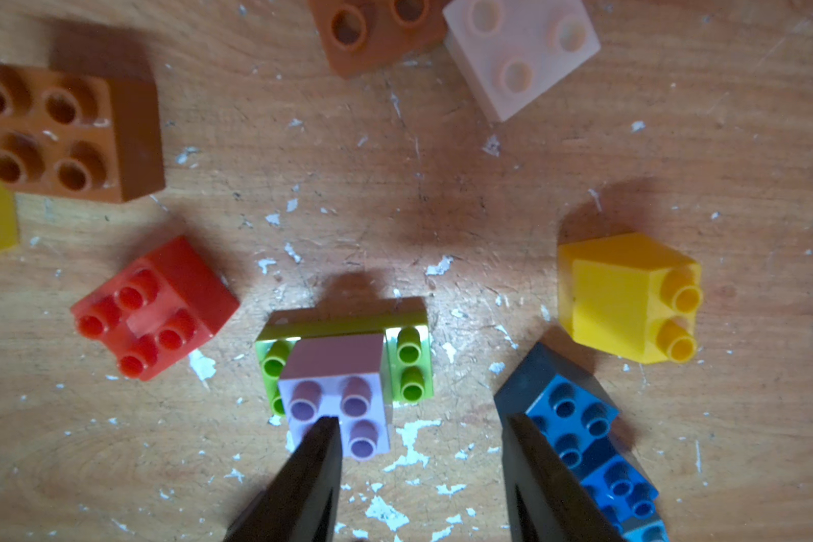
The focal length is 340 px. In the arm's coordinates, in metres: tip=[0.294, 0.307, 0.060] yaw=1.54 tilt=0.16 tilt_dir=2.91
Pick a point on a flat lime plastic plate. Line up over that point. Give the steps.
Flat lime plastic plate: at (409, 362)
Where the gripper would land: (421, 356)
Offset right in the picture ≈ -0.004 m
Offset up in the picture ≈ -0.001 m
Picture right, in the arm's axes = (cos(yaw), sin(yaw)) = (cos(1.54), sin(1.54)) = (0.031, 1.000)
Picture up, in the arm's axes = (-sin(yaw), cos(yaw)) = (-1.000, 0.031)
Move = offset right · picture right + offset up · picture up = -0.004 · (0.031, 1.000) + (-0.001) · (-1.000, 0.031) = (0.001, -0.004) m
New position = tip + move = (0.294, 0.307) + (0.001, -0.004) = (0.295, 0.303) m
Distance to move = √(0.001² + (-0.004)²) = 0.004 m
Already lined up (within 0.02 m)? 0.004 < 0.02, so yes
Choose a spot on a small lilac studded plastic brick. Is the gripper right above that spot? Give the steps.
Small lilac studded plastic brick: at (334, 401)
Where the gripper would land: (421, 356)
Offset right in the picture ≈ -0.028 m
Offset up in the picture ≈ -0.002 m
Picture right, in the arm's axes = (cos(yaw), sin(yaw)) = (cos(1.54), sin(1.54)) = (0.031, 1.000)
Picture up, in the arm's axes = (-sin(yaw), cos(yaw)) = (-1.000, 0.031)
Move = offset right · picture right + offset up · picture up = -0.028 · (0.031, 1.000) + (-0.002) · (-1.000, 0.031) = (0.001, -0.028) m
New position = tip + move = (0.294, 0.307) + (0.001, -0.028) = (0.295, 0.279) m
Distance to move = √(0.001² + (-0.028)²) = 0.028 m
Lined up (within 0.02 m)? 0.028 ≥ 0.02, so no
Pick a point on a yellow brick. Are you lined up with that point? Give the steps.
Yellow brick: at (621, 300)
Where the gripper would land: (421, 356)
Offset right in the picture ≈ 0.065 m
Offset up in the picture ≈ 0.026 m
Picture right, in the arm's axes = (cos(yaw), sin(yaw)) = (cos(1.54), sin(1.54)) = (0.031, 1.000)
Picture up, in the arm's axes = (-sin(yaw), cos(yaw)) = (-1.000, 0.031)
Move = offset right · picture right + offset up · picture up = 0.065 · (0.031, 1.000) + 0.026 · (-1.000, 0.031) = (-0.024, 0.066) m
New position = tip + move = (0.294, 0.307) + (-0.024, 0.066) = (0.270, 0.373) m
Distance to move = √((-0.024)² + 0.066²) = 0.070 m
Lined up (within 0.02 m)? 0.070 ≥ 0.02, so no
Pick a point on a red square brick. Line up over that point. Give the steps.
Red square brick: at (155, 308)
Where the gripper would land: (421, 356)
Offset right in the picture ≈ -0.085 m
Offset up in the picture ≈ 0.023 m
Picture right, in the arm's axes = (cos(yaw), sin(yaw)) = (cos(1.54), sin(1.54)) = (0.031, 1.000)
Picture up, in the arm's axes = (-sin(yaw), cos(yaw)) = (-1.000, 0.031)
Move = offset right · picture right + offset up · picture up = -0.085 · (0.031, 1.000) + 0.023 · (-1.000, 0.031) = (-0.026, -0.084) m
New position = tip + move = (0.294, 0.307) + (-0.026, -0.084) = (0.268, 0.223) m
Distance to move = √((-0.026)² + (-0.084)²) = 0.088 m
Already lined up (within 0.02 m)? 0.088 ≥ 0.02, so no
